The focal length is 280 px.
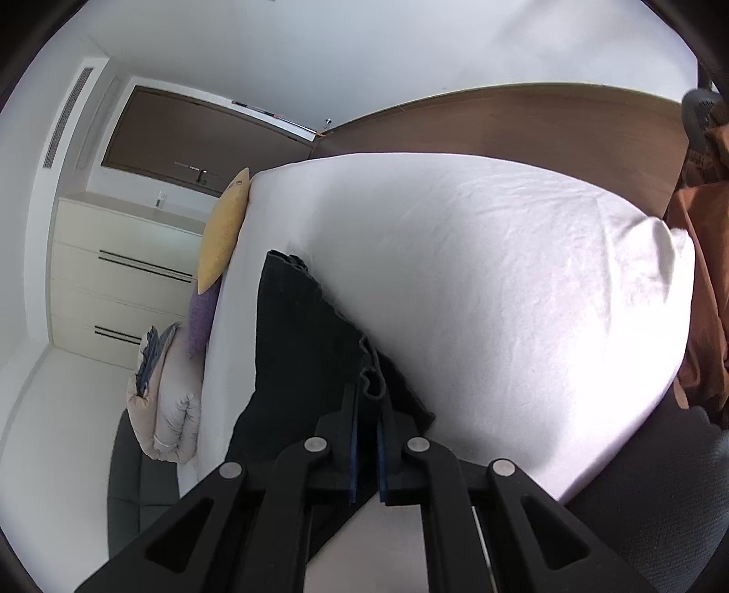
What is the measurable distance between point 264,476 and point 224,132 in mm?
3867

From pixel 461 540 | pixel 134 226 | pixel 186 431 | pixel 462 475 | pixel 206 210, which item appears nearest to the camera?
pixel 461 540

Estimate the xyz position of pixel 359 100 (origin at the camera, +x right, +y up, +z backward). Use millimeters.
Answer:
(-56, 1621, -1650)

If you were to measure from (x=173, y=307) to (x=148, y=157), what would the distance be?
195.5 centimetres

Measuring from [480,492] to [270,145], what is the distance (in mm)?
3822

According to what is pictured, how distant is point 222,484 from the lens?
0.183 ft

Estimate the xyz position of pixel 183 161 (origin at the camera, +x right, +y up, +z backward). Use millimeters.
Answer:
(-2245, 1910, -2514)

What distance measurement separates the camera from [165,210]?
8.466 feet

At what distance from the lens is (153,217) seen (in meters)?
2.194

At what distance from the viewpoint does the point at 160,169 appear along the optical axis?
239.8 cm

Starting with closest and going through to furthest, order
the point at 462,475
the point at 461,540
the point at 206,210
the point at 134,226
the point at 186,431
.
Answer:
the point at 461,540 → the point at 462,475 → the point at 186,431 → the point at 134,226 → the point at 206,210

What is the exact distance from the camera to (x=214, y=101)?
2314 millimetres

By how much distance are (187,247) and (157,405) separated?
1.973m

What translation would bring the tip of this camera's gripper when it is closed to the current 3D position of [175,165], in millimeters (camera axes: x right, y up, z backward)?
(-2339, 1895, -2355)

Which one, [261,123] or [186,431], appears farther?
[261,123]

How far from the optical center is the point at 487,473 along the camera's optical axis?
64mm

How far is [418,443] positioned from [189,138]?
3.895 metres

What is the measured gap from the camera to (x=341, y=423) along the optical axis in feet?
0.299

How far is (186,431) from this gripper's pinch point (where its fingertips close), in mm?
1498

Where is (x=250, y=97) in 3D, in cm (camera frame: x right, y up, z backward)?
(-127.0, 239.8, -217.3)

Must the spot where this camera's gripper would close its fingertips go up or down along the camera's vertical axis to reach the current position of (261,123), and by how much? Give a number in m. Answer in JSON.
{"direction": "up", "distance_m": 2.472}

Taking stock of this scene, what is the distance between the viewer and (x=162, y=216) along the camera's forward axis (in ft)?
7.658

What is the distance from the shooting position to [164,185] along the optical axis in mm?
2497

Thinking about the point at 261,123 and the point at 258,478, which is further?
the point at 261,123

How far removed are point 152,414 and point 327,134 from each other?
3093 millimetres

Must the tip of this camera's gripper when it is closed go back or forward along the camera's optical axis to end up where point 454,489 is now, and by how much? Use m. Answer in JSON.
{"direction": "back", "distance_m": 0.071}
